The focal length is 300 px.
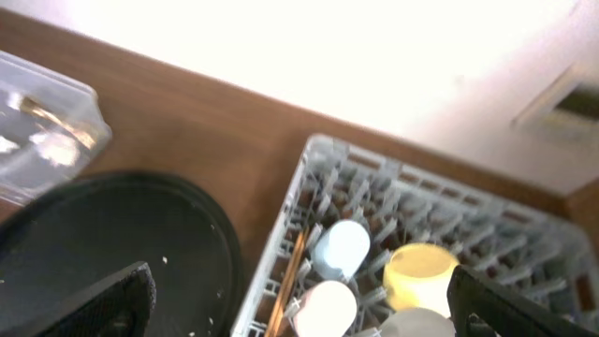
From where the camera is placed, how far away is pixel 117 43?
70.9cm

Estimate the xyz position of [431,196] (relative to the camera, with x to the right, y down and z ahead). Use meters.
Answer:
(0.234, 0.049, 0.525)

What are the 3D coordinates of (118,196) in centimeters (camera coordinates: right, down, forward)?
(-29.9, 4.7, 50.5)

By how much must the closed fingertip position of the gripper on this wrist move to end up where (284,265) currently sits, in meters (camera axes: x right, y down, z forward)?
(-0.020, 0.120, 0.389)

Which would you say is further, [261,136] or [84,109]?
[261,136]

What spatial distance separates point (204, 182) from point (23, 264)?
276 millimetres

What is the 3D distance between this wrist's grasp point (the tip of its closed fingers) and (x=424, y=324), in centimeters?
34.0

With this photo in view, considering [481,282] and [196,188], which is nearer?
[481,282]

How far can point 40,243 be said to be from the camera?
444 mm

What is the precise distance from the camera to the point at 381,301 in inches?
18.13

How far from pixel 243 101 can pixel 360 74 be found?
0.26 meters

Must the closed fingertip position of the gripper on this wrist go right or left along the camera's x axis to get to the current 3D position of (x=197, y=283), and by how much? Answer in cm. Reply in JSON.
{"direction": "left", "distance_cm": 14.6}

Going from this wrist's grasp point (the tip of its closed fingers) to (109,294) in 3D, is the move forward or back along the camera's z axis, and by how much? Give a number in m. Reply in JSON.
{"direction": "back", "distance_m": 0.022}

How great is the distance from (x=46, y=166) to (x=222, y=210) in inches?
11.20

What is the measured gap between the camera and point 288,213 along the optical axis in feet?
1.47

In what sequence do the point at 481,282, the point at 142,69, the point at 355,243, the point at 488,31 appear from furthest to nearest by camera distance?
the point at 142,69
the point at 488,31
the point at 355,243
the point at 481,282

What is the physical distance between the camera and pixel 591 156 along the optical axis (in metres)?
0.59

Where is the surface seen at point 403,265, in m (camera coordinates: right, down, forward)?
(0.150, 0.136, 0.425)

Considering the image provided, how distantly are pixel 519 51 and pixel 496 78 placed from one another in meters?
0.05

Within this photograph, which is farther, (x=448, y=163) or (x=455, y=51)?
(x=448, y=163)

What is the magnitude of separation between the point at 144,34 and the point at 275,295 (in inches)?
24.09

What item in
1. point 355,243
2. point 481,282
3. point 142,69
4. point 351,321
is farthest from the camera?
point 142,69

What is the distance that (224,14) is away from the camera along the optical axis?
22.75 inches

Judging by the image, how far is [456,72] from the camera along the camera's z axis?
543 millimetres

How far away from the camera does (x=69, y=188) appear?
486 mm

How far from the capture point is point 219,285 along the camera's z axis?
0.45m

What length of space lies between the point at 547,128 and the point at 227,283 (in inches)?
24.96
